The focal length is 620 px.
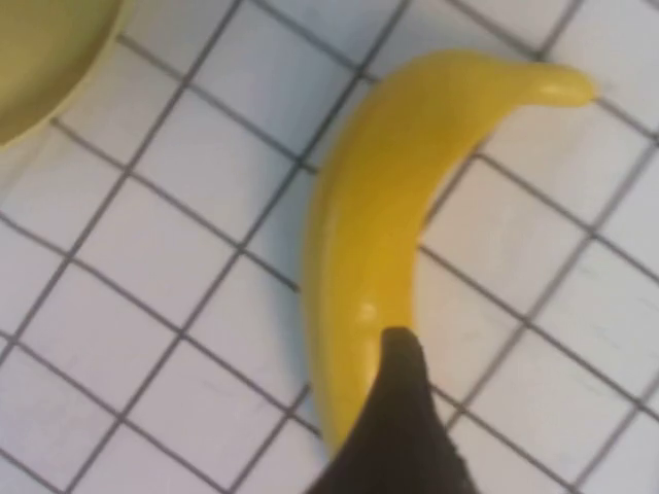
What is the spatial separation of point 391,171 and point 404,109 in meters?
0.020

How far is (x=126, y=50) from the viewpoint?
0.237 metres

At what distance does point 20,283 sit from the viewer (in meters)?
0.247

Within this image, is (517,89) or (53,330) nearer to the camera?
(517,89)

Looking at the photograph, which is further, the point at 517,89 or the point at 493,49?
the point at 493,49

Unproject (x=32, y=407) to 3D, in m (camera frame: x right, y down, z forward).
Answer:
(-0.117, 0.058, 0.251)

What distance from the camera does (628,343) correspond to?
0.237 m

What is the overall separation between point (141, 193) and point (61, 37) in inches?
2.40

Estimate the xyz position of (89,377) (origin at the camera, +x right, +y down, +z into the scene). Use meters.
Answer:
(-0.095, 0.046, 0.250)

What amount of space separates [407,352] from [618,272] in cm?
16.5

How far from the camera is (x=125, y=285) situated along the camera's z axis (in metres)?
0.247

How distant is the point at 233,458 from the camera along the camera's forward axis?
0.816 ft

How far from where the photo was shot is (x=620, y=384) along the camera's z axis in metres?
0.239

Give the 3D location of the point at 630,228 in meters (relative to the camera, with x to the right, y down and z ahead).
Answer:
(0.114, -0.012, 0.236)

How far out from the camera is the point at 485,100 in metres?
0.198

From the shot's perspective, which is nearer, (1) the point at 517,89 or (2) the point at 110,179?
(1) the point at 517,89

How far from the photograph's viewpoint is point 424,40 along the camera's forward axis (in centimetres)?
23.6

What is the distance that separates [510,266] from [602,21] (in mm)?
98

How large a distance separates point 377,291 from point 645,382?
11.4 centimetres

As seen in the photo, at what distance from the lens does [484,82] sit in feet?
0.652

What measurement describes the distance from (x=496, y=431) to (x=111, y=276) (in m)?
0.162
